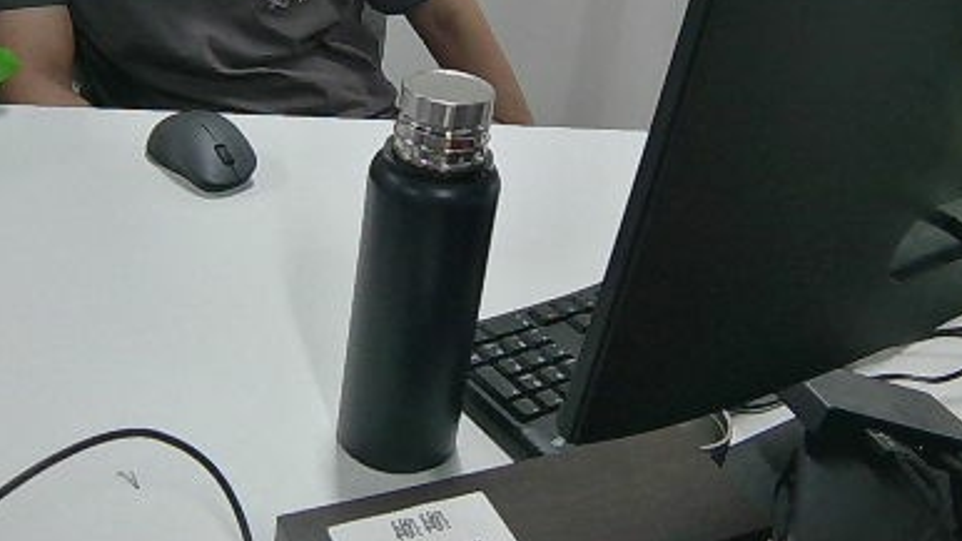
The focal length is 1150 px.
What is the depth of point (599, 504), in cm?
55.4
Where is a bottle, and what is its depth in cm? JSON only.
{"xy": [434, 178], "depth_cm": 58.4}
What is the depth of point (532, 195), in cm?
99.1
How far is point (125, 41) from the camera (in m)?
1.231
